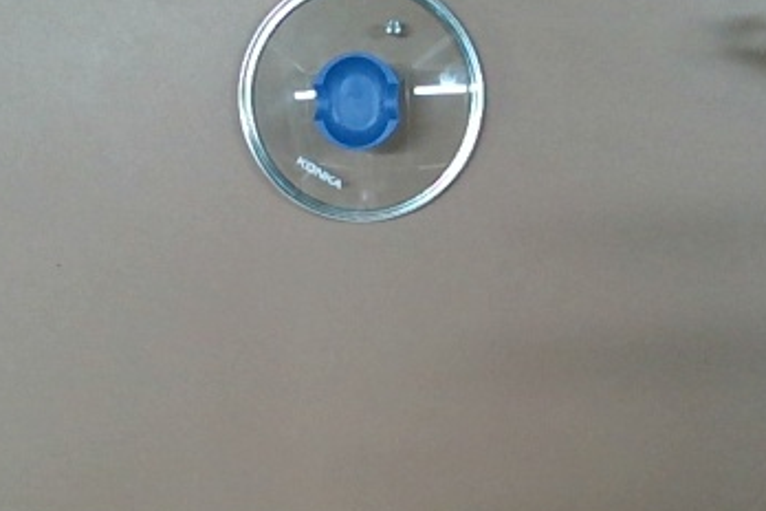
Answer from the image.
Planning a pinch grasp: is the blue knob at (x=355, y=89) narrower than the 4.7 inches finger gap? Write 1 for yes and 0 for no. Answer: 1
